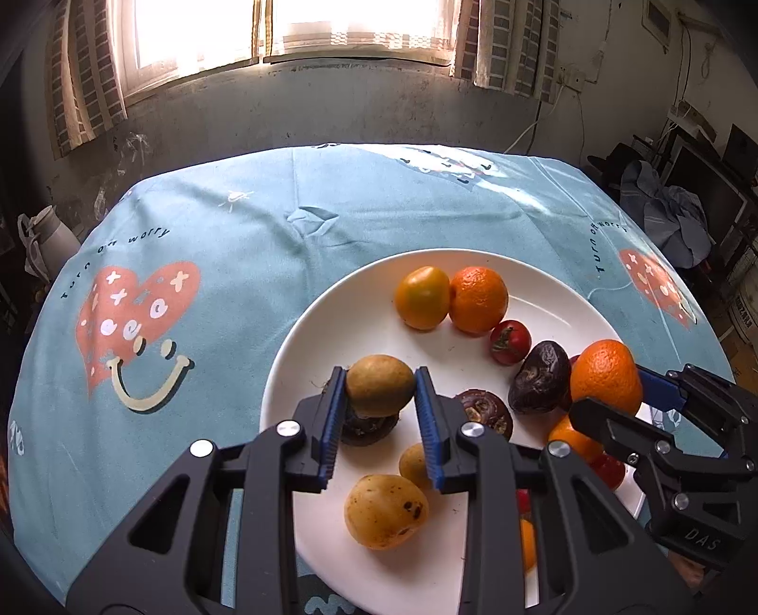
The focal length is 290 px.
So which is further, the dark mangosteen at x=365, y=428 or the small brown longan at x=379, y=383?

dark mangosteen

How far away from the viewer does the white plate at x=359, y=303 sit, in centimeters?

19.3

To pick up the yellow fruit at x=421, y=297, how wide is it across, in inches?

1.5

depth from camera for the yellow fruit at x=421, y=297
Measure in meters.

0.186

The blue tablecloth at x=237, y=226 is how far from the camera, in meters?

0.254

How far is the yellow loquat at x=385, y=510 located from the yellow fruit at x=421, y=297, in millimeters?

128

